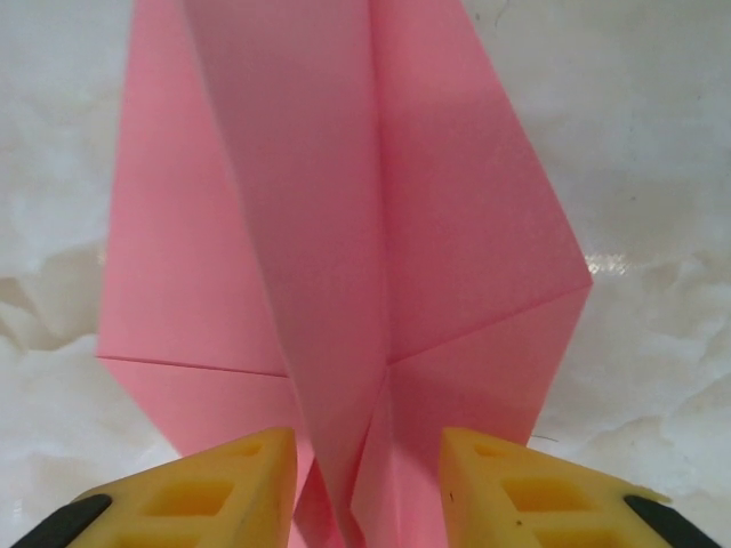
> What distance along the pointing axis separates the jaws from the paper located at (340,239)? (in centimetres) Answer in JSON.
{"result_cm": 3.0}
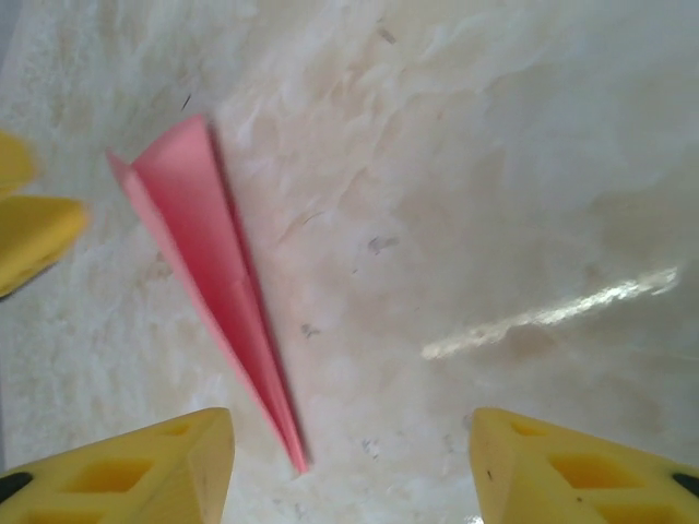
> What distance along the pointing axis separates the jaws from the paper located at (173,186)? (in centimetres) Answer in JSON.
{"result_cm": 17.3}
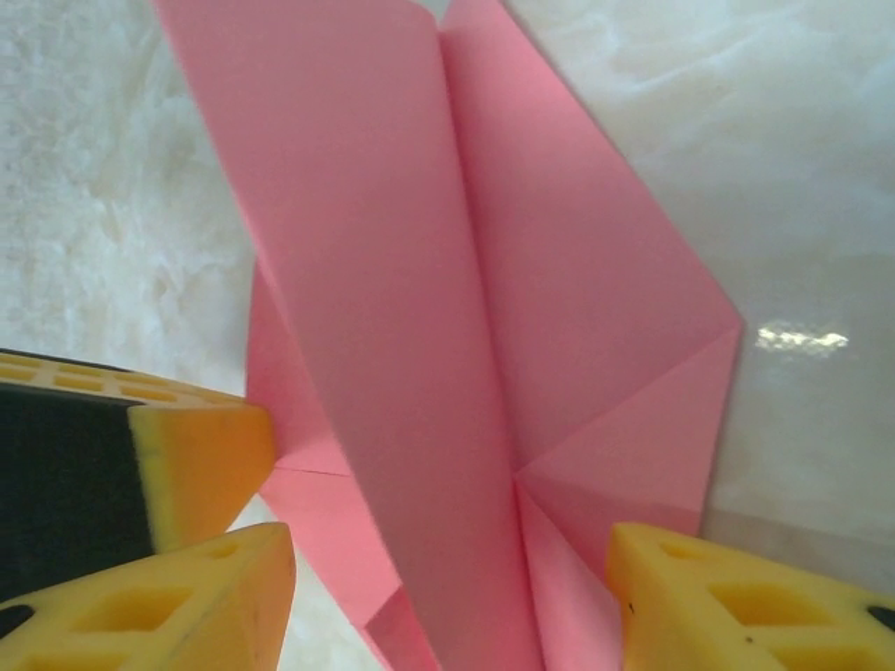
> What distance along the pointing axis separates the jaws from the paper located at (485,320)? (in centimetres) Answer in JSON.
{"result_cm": 4.1}
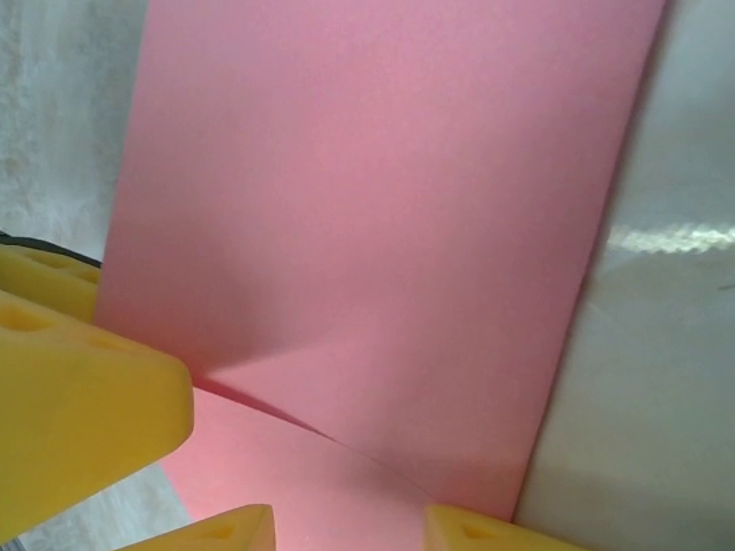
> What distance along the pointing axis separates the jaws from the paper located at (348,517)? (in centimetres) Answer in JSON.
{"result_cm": 1.1}
